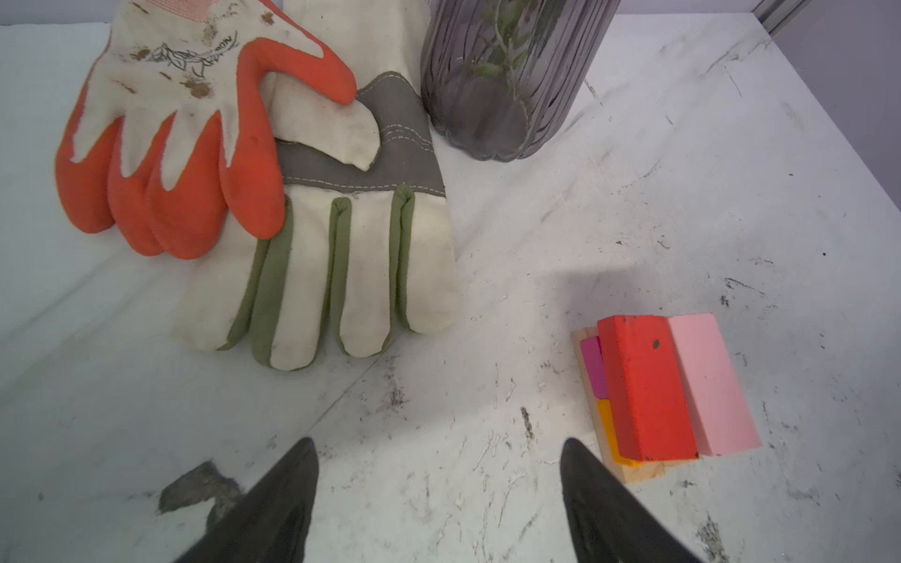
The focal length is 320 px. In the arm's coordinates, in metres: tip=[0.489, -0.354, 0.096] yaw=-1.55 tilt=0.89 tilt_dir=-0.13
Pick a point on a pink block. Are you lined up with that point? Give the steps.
Pink block: pixel (724, 429)
Spot straight below the gripper: (414, 447)
Error right in the image: about 0.137 m
Error up in the image: about 0.006 m
Image right, in the arm's axes = (cos(yaw), sin(yaw)) = (cos(-1.55), sin(-1.55)) = (0.021, -1.000)
Image up, in the arm's axes = (-sin(yaw), cos(yaw)) = (1.000, 0.021)
Move = error right * image right + error up * image up = 0.137 * (0.021, -1.000) + 0.006 * (1.000, 0.021) = (0.009, -0.137) m
Goal = tip + move = (0.489, -0.354) + (0.009, -0.137) = (0.498, -0.491) m
Length of the move = sqrt(0.009^2 + (-0.137)^2) = 0.137 m
Lined up (within 0.02 m)? 0.137 >= 0.02, so no
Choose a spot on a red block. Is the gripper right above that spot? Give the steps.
Red block: pixel (652, 421)
Spot straight below the gripper: (414, 447)
Error right in the image: about 0.100 m
Error up in the image: about 0.010 m
Image right, in the arm's axes = (cos(yaw), sin(yaw)) = (cos(-1.55), sin(-1.55)) = (0.021, -1.000)
Image up, in the arm's axes = (-sin(yaw), cos(yaw)) = (1.000, 0.021)
Move = error right * image right + error up * image up = 0.100 * (0.021, -1.000) + 0.010 * (1.000, 0.021) = (0.012, -0.100) m
Goal = tip + move = (0.489, -0.354) + (0.012, -0.100) = (0.501, -0.454) m
Length of the move = sqrt(0.012^2 + (-0.100)^2) = 0.101 m
Lined up (within 0.02 m)? 0.101 >= 0.02, so no
